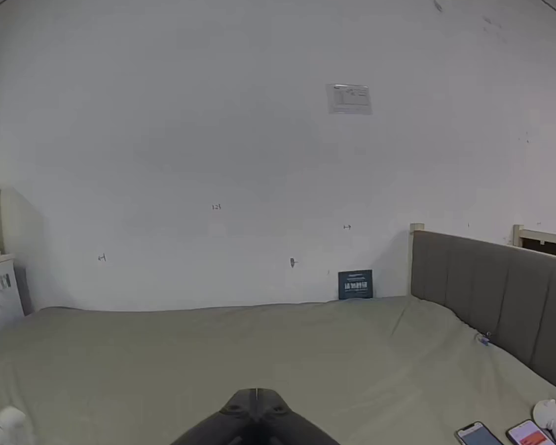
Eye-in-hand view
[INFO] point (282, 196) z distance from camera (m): 1.30
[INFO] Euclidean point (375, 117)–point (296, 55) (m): 0.50
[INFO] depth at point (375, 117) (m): 1.32
